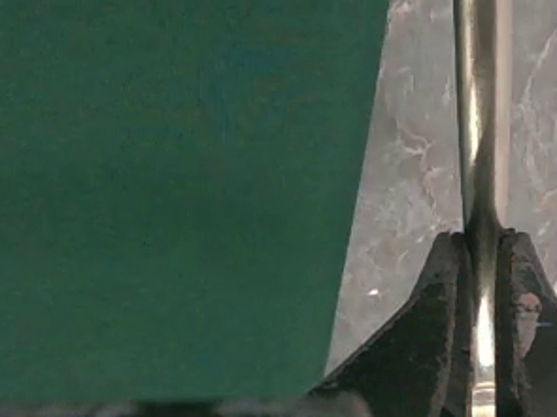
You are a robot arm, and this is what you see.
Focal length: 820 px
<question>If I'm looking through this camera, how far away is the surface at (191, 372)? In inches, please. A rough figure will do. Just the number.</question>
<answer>12</answer>
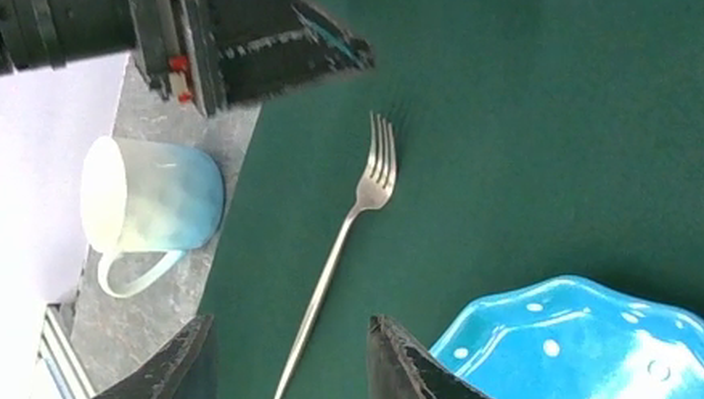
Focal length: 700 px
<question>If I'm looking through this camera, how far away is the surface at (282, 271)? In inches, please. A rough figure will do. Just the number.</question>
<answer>19</answer>
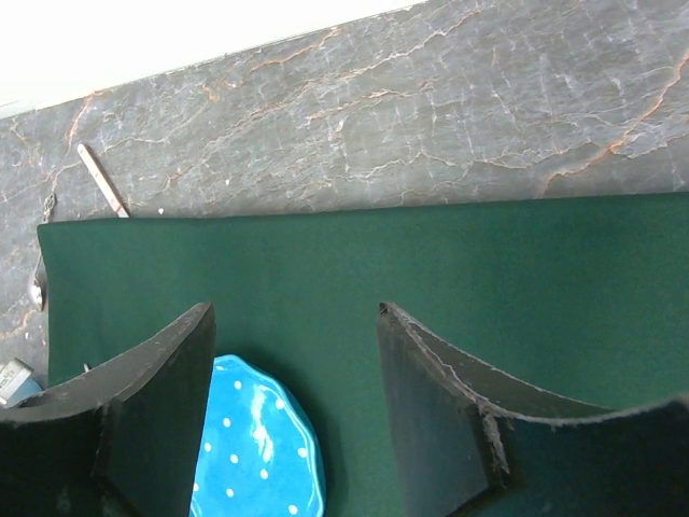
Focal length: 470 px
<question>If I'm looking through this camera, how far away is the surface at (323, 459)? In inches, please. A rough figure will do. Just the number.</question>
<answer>15</answer>
